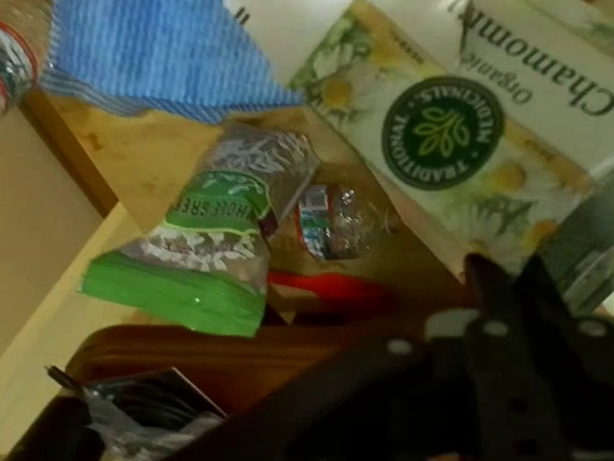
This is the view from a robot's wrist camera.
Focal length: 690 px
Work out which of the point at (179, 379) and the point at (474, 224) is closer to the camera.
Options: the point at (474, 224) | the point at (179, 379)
the point at (474, 224)
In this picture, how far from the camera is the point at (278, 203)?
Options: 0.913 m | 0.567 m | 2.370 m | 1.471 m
0.567 m
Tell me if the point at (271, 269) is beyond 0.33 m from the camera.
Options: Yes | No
Yes
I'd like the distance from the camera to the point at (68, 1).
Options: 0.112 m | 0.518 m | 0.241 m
0.518 m
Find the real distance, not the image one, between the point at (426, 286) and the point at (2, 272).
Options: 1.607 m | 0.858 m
1.607 m
